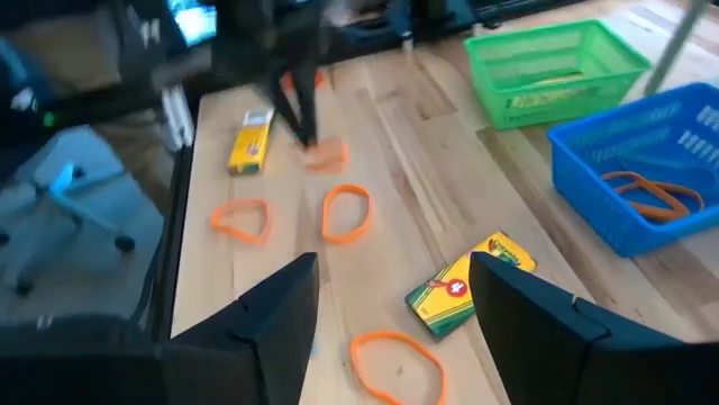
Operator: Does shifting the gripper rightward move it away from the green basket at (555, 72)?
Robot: No
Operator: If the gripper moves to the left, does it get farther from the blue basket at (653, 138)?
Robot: Yes
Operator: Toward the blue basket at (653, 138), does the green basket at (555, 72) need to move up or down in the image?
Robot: Down
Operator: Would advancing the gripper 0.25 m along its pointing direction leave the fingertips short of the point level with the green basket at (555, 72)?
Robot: Yes
